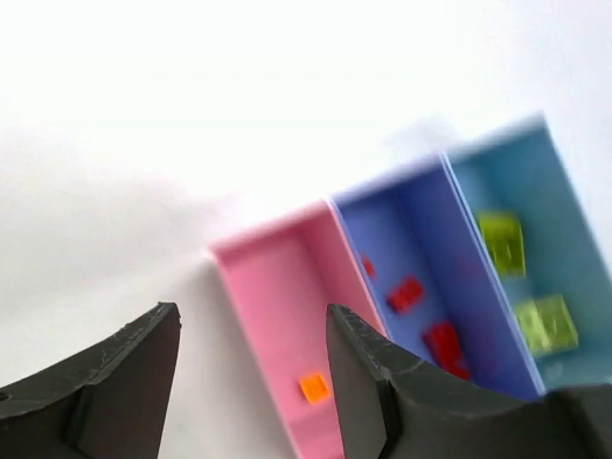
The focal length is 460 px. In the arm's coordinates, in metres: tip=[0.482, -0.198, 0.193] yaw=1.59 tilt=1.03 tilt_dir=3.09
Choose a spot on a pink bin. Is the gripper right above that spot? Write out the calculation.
Pink bin: pixel (291, 268)
Going straight down, the gripper lands at: (230, 320)
Error right in the picture ≈ 0.042 m
Error up in the picture ≈ 0.036 m
Picture right, in the arm's axes = (cos(yaw), sin(yaw)) = (cos(1.59), sin(1.59)) = (-0.019, 1.000)
Picture up, in the arm's axes = (-sin(yaw), cos(yaw)) = (-1.000, -0.019)
Move = error right × picture right + error up × picture up = 0.042 × (-0.019, 1.000) + 0.036 × (-1.000, -0.019) = (-0.037, 0.041) m
Target = tip + move = (0.482, -0.198) + (-0.037, 0.041) = (0.445, -0.157) m
Distance to move = √((-0.037)² + 0.041²) = 0.055 m
Lined up (within 0.02 m)? 0.055 ≥ 0.02, so no
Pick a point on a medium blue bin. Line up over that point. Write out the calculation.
Medium blue bin: pixel (514, 174)
Going straight down, the gripper lands at: (230, 320)
Error right in the picture ≈ 0.196 m
Error up in the picture ≈ 0.099 m
Picture right, in the arm's axes = (cos(yaw), sin(yaw)) = (cos(1.59), sin(1.59)) = (-0.019, 1.000)
Picture up, in the arm's axes = (-sin(yaw), cos(yaw)) = (-1.000, -0.019)
Move = error right × picture right + error up × picture up = 0.196 × (-0.019, 1.000) + 0.099 × (-1.000, -0.019) = (-0.103, 0.194) m
Target = tip + move = (0.482, -0.198) + (-0.103, 0.194) = (0.379, -0.004) m
Distance to move = √((-0.103)² + 0.194²) = 0.220 m
Lined up already (within 0.02 m)? 0.220 ≥ 0.02, so no
